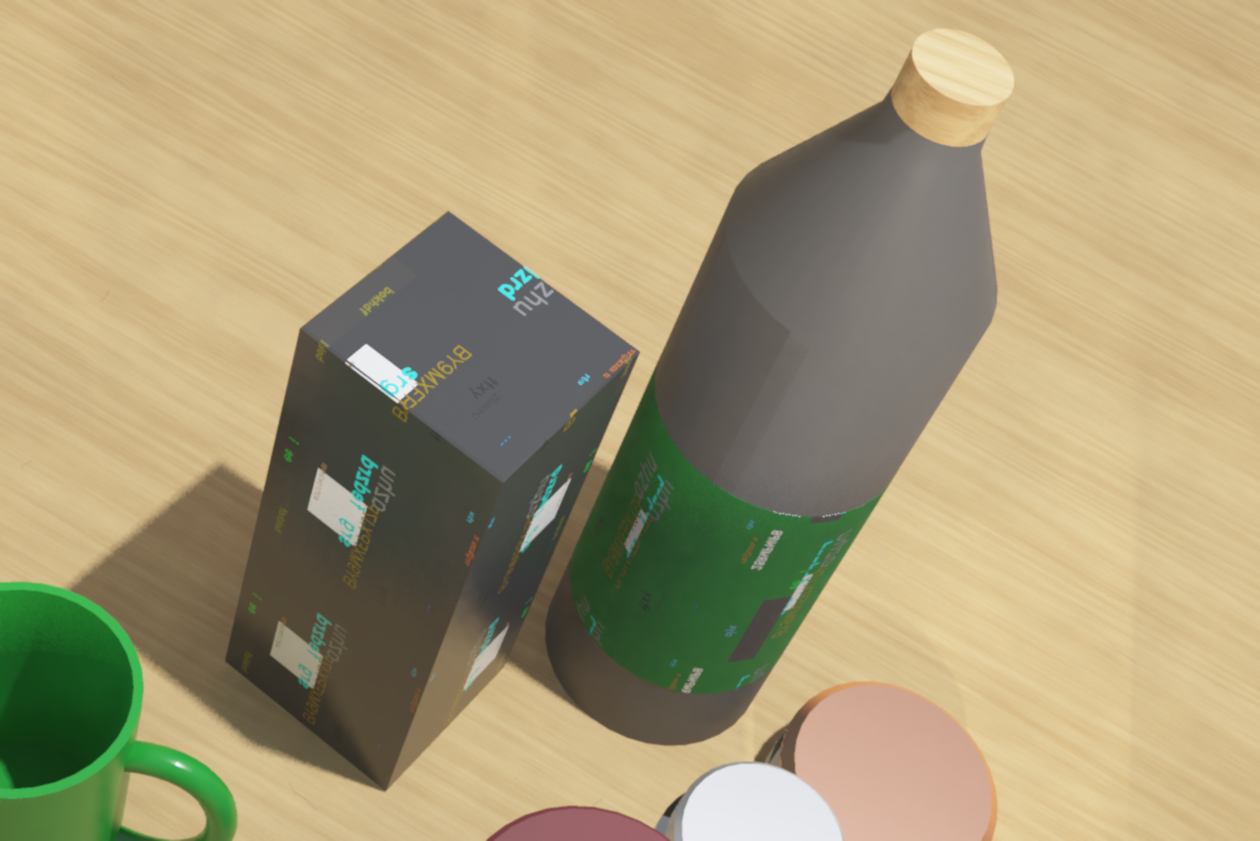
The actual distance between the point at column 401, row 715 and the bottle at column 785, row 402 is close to 7 inches.
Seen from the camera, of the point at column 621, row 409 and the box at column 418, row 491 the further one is the point at column 621, row 409.
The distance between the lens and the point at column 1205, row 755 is 33 inches.
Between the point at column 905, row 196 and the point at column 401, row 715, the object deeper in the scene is the point at column 401, row 715.
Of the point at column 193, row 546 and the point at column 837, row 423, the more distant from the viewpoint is the point at column 193, row 546.
